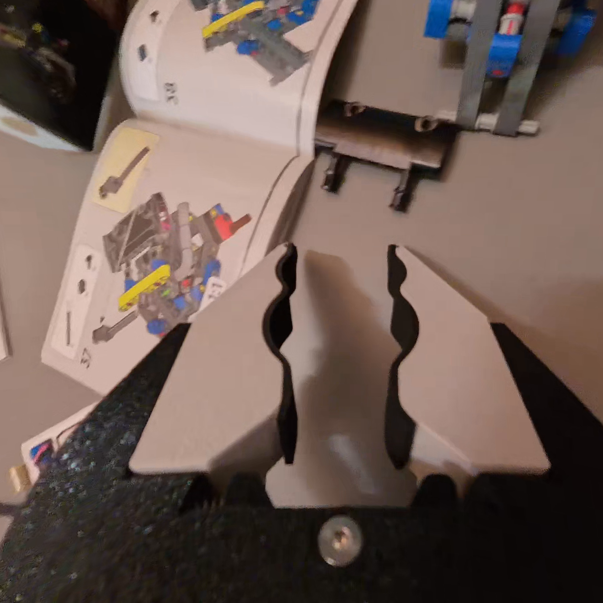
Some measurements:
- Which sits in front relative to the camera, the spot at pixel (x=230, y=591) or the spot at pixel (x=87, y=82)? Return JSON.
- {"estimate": "spot at pixel (x=230, y=591)"}
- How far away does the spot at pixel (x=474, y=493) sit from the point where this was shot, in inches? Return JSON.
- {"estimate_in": 2.4}
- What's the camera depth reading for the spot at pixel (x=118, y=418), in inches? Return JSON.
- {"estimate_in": 3.0}
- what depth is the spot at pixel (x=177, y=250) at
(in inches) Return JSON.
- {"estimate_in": 6.8}
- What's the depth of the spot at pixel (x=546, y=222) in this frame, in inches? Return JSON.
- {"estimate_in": 5.1}
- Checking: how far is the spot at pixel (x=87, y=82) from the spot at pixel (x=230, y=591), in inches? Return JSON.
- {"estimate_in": 9.3}
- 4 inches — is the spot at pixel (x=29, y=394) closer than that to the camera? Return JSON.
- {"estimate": false}
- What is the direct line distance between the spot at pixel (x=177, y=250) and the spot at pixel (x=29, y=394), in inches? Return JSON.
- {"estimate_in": 4.4}
